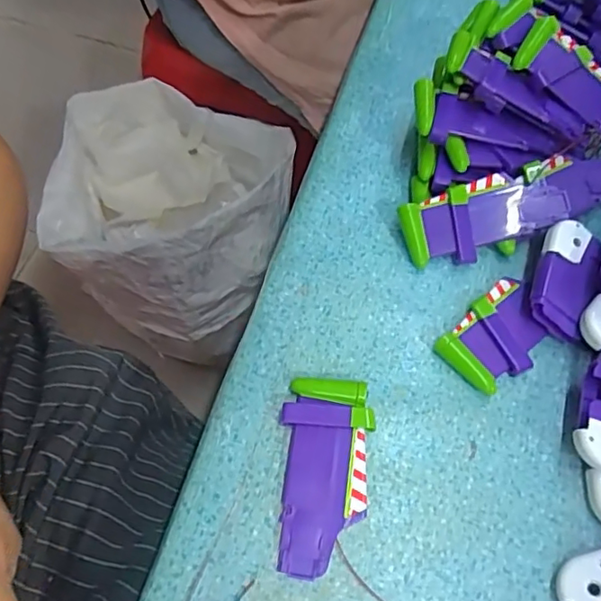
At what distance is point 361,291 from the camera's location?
0.32 meters

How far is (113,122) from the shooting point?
2.778ft

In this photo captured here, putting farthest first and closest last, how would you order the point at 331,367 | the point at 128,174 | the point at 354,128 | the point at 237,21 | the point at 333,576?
the point at 128,174, the point at 237,21, the point at 354,128, the point at 331,367, the point at 333,576

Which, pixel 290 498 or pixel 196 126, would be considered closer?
pixel 290 498

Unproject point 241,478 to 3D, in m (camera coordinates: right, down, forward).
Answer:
(-0.028, 0.085, 0.270)

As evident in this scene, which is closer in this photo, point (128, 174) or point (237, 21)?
point (237, 21)

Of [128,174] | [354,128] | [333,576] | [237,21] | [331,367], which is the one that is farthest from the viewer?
[128,174]

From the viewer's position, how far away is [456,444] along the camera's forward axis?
0.28 meters

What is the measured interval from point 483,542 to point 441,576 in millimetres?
25

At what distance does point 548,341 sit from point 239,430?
0.560ft

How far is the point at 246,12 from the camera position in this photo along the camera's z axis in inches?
26.28

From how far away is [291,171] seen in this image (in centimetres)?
78.4

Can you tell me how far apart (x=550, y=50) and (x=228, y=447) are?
287 millimetres

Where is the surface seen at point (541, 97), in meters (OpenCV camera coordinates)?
(0.138, -0.117, 0.325)

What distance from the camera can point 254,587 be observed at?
249 millimetres

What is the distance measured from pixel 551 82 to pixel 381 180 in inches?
4.29

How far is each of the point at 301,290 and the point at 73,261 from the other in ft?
1.61

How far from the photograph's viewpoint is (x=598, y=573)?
0.790ft

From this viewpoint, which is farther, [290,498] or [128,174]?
[128,174]

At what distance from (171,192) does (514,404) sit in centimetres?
64.9

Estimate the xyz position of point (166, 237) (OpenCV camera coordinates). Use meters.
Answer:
(-0.162, -0.077, 0.684)

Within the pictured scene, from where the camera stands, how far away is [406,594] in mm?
248

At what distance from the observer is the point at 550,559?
255 mm
